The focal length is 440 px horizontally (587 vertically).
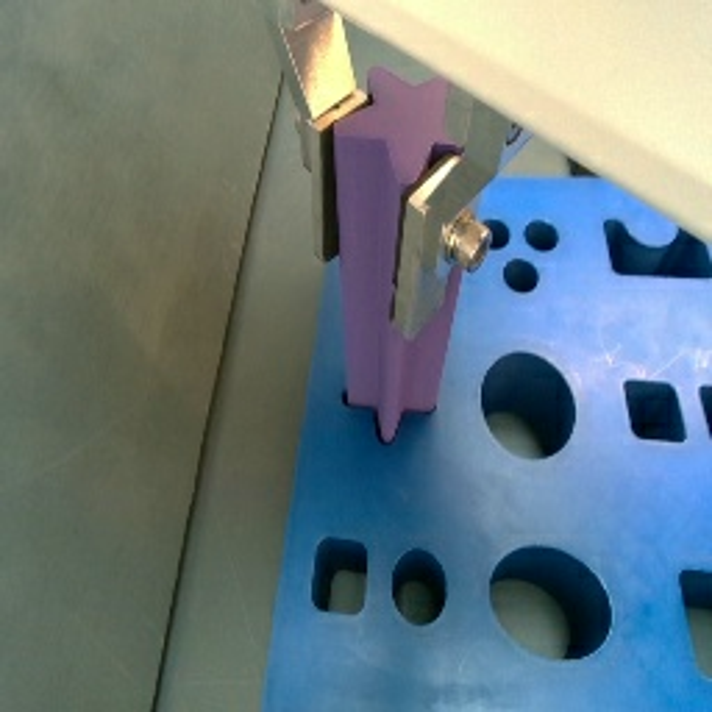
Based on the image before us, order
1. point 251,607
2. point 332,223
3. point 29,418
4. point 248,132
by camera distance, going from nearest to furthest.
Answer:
point 332,223 < point 29,418 < point 251,607 < point 248,132

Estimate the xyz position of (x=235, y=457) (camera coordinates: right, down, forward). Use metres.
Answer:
(-0.068, 0.045, 0.263)

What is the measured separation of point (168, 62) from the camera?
312mm

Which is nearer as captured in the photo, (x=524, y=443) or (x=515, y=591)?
(x=515, y=591)

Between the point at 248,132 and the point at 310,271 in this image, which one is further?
the point at 248,132

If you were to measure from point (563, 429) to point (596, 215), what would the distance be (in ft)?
0.326

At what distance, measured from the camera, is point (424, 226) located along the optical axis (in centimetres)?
11.4

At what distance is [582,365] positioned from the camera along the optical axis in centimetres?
20.8

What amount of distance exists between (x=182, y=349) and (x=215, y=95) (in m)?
0.166

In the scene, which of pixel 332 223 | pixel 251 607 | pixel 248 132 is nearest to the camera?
pixel 332 223

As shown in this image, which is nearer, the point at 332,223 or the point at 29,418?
the point at 332,223

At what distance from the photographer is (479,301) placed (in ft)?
0.753

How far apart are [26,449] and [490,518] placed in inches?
8.24

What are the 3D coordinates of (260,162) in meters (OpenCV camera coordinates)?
(-0.071, -0.120, 0.355)

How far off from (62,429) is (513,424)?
234mm

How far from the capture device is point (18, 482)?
0.192 m

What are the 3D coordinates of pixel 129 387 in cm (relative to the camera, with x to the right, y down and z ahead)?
(-11.9, 1.2, 23.7)

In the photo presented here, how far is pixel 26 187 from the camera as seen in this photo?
22.6cm

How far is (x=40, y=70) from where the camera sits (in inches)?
9.71

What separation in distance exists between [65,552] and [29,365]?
6.9 centimetres

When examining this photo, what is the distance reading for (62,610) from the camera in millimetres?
192

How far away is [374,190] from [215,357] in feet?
0.587

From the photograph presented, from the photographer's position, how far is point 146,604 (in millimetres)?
216
